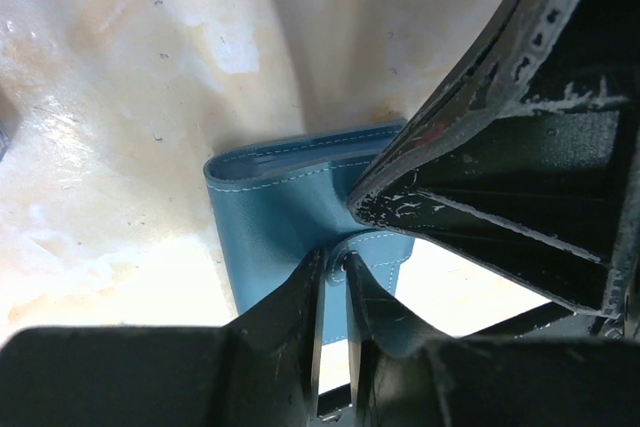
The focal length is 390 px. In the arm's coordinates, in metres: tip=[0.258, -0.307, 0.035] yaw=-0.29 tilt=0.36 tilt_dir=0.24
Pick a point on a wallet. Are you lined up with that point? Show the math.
Wallet: at (280, 182)
Going straight down, the gripper lands at: (316, 227)
Error right in the image ≈ -0.017 m
Error up in the image ≈ 0.039 m
Image right, in the arm's axes = (cos(yaw), sin(yaw)) = (cos(-0.29), sin(-0.29)) = (0.958, -0.286)
Image up, in the arm's axes = (-sin(yaw), cos(yaw)) = (0.286, 0.958)
Move = error right × image right + error up × image up = -0.017 × (0.958, -0.286) + 0.039 × (0.286, 0.958) = (-0.005, 0.042) m
New position = tip + move = (0.258, -0.307) + (-0.005, 0.042) = (0.253, -0.265) m
Length of the move = √((-0.005)² + 0.042²) = 0.042 m
Lined up (within 0.02 m)? 0.042 ≥ 0.02, so no
